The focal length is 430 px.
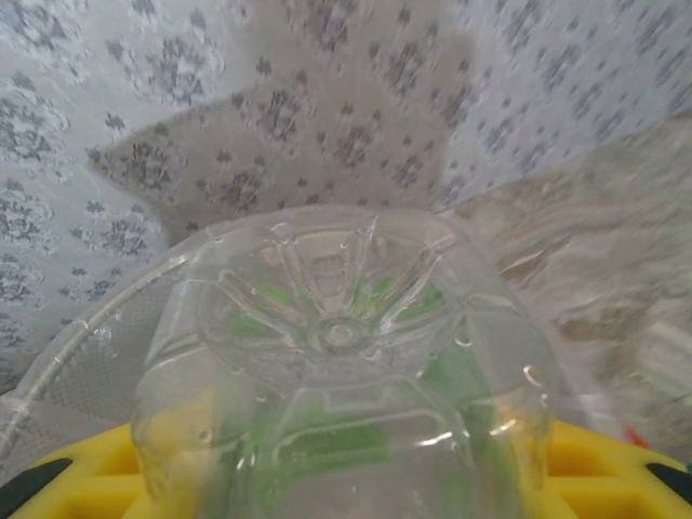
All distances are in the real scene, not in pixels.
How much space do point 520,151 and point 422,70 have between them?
21.4cm

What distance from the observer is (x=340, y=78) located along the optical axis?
1.148ft

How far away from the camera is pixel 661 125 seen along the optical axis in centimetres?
58.6

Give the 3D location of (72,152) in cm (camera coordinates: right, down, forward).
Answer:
(-20.8, -8.0, 31.3)

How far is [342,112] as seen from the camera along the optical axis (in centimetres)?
37.7

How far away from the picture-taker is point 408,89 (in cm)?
38.4

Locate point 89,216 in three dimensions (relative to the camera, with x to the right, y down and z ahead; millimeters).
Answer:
(-226, -37, 362)

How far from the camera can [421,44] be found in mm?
353

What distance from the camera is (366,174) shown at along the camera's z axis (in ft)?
1.481

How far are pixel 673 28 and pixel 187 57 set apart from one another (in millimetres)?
501

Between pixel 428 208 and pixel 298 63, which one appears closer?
pixel 298 63

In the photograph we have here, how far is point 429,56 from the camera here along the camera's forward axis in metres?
0.365

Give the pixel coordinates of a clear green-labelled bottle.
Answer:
(340, 357)

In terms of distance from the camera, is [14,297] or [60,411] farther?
[14,297]

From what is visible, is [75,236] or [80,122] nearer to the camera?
[80,122]

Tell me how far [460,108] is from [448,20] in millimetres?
100

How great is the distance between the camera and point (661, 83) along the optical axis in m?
0.525

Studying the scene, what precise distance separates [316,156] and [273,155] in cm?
4.3
